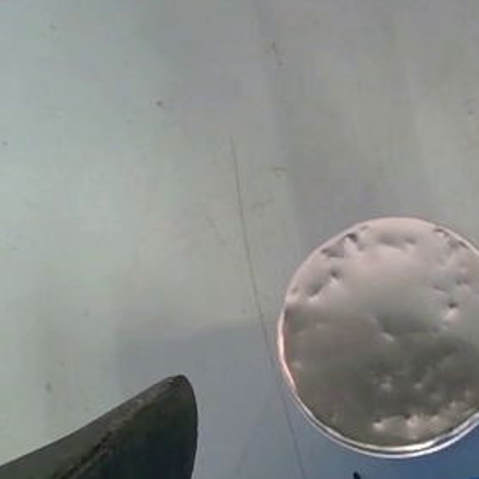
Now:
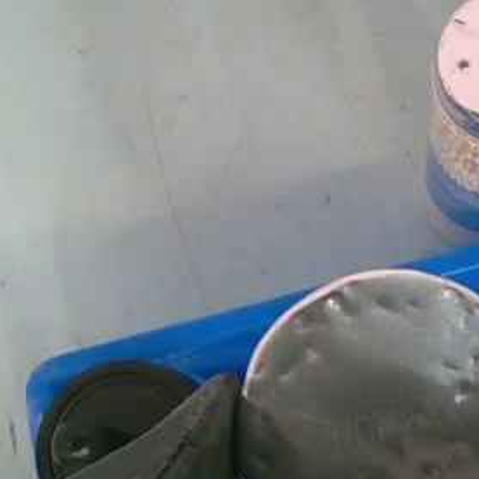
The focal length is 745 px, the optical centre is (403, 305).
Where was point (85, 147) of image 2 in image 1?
[158, 224]
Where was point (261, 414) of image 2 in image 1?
moved
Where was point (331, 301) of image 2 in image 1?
moved
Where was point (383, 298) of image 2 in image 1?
moved
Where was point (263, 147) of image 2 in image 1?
hidden
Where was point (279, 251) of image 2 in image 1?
hidden
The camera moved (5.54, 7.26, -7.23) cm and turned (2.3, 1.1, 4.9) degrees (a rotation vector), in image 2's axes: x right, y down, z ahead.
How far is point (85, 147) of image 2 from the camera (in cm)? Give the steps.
In image 1: (158, 224)
Lens distortion: small
Without the rotation = (158, 224) rotated by (-2.3, -1.1, -4.9) degrees = (138, 276)
Parallax in y = 276 - 147 = 129 px
Pixels from centre = 276 - 305 = -29 px
Depth = (focal length * move down - pixels from centre * move ahead) / parallax = (745 * 7.26 - (-29) * (-7.23)) / 129 = (5408.7 - 209.67) / 129 = 5199.03 / 129 = 40.3 cm
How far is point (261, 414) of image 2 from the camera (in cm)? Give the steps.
In image 1: it moved, so can't triangulate
Depth by eye ≈ 13.3 cm
